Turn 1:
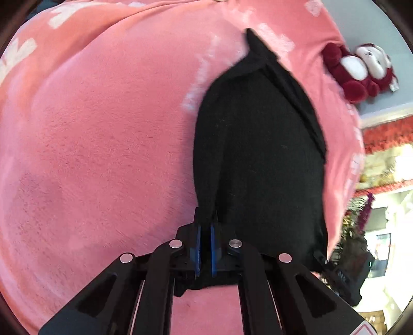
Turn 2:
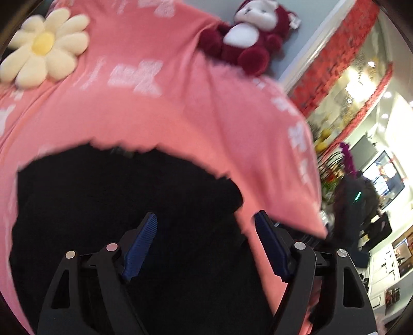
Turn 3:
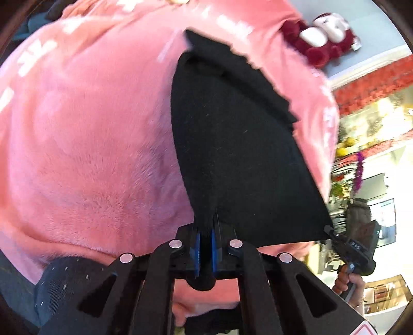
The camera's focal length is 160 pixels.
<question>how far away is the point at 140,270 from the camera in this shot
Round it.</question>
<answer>0.06 m</answer>
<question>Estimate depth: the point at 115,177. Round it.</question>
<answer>0.14 m</answer>
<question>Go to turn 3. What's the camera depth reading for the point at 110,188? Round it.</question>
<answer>0.14 m</answer>
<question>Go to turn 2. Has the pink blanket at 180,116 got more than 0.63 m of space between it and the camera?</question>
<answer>no</answer>
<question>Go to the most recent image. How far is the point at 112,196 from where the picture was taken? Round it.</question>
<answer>0.14 m</answer>
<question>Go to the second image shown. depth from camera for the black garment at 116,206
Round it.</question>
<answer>0.18 m</answer>
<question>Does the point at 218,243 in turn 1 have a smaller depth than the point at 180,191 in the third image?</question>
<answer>yes</answer>
